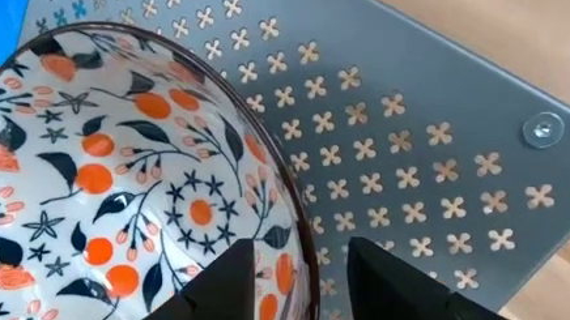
[request] What's the z-distance of the slab @ (428, 162) from the camera?
[reply] Looks like 0.129 meters.
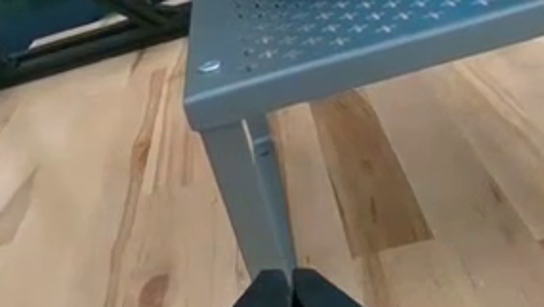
[request] What's the z-distance of the point at (191, 107) from the camera?
[reply] Looks like 0.208 meters.
